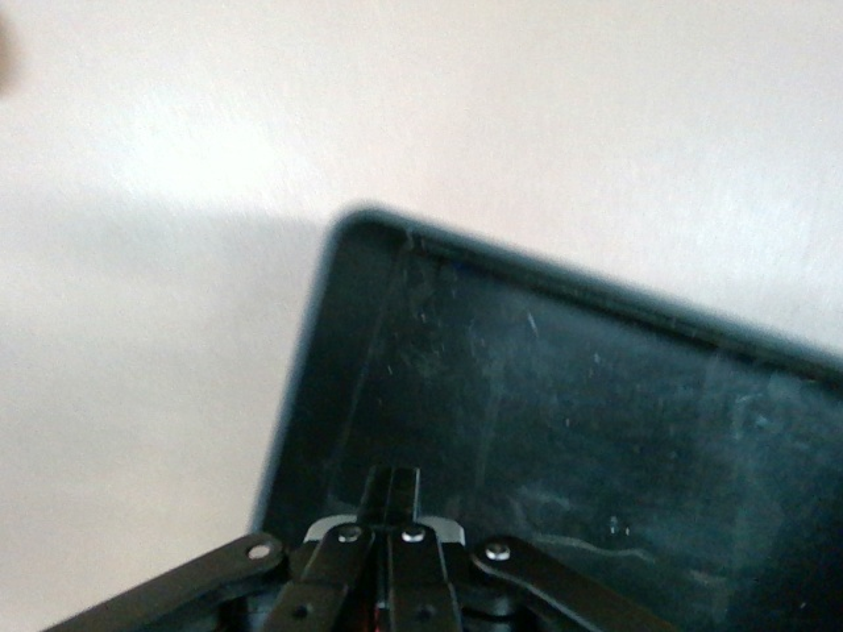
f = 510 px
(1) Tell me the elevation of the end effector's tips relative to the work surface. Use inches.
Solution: 4.2
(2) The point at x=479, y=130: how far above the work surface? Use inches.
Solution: 0.0
